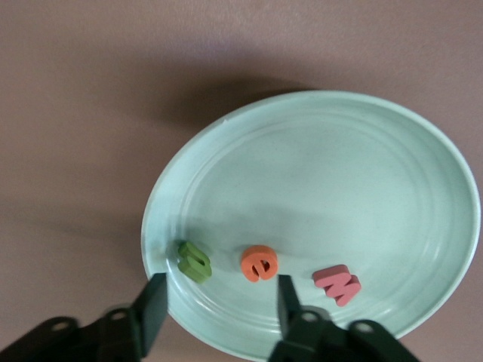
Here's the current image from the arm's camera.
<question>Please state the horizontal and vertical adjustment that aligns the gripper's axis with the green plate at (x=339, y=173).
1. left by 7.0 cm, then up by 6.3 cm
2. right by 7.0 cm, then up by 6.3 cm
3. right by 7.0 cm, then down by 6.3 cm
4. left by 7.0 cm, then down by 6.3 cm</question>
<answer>2</answer>
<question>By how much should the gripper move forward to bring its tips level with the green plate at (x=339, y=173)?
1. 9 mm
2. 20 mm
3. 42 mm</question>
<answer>2</answer>
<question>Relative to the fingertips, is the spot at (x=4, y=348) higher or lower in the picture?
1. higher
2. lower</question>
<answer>2</answer>
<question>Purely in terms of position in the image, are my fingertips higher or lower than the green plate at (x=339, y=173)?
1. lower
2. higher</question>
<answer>1</answer>
